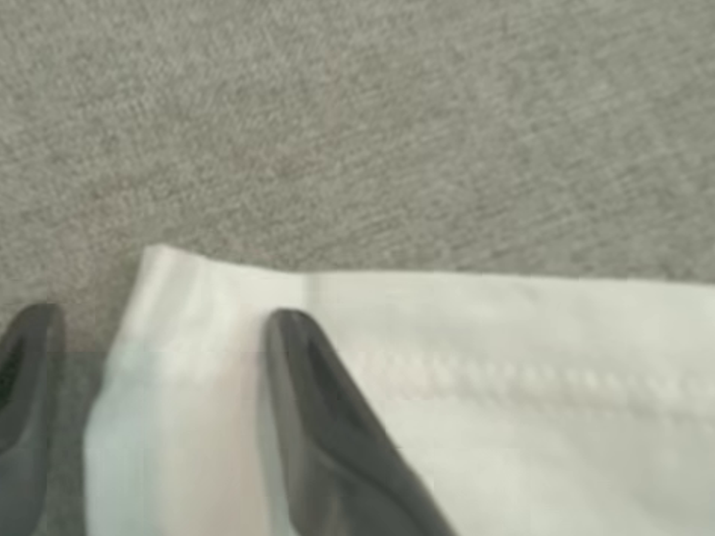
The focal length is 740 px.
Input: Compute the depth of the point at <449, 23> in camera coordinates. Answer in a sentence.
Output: The depth of the point at <449, 23> is 4.8 inches.
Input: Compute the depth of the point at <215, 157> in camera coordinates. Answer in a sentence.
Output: The depth of the point at <215, 157> is 4.1 inches.
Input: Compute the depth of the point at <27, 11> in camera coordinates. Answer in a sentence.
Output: The depth of the point at <27, 11> is 3.9 inches.
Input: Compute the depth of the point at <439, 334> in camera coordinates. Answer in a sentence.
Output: The depth of the point at <439, 334> is 4.4 inches.
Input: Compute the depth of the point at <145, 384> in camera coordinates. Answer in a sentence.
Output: The depth of the point at <145, 384> is 3.7 inches.
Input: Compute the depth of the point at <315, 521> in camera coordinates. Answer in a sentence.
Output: The depth of the point at <315, 521> is 3.2 inches.
